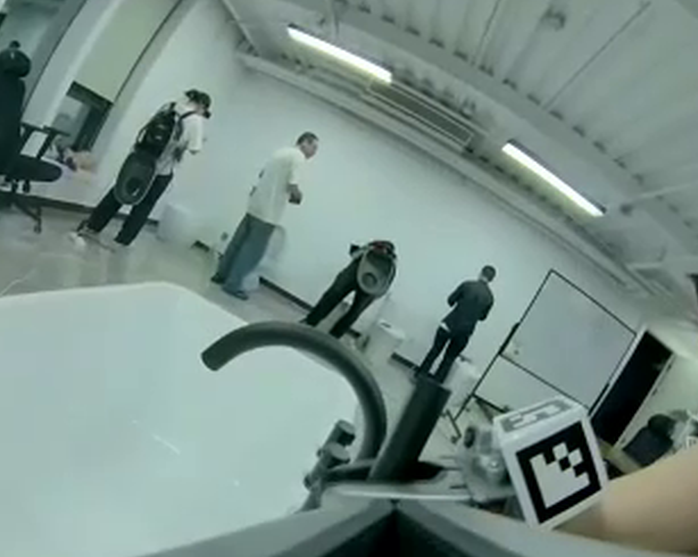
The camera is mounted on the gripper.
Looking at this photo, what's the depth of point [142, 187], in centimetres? I'd estimate 262.9 centimetres.
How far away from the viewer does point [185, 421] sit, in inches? The depth is 37.2 inches.
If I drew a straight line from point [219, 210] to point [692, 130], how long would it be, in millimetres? Around 4520 millimetres, point to point.
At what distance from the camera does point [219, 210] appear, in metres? Around 4.137 metres.
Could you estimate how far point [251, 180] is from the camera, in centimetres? Looks like 408.1 centimetres.
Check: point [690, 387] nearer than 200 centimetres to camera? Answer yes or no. No
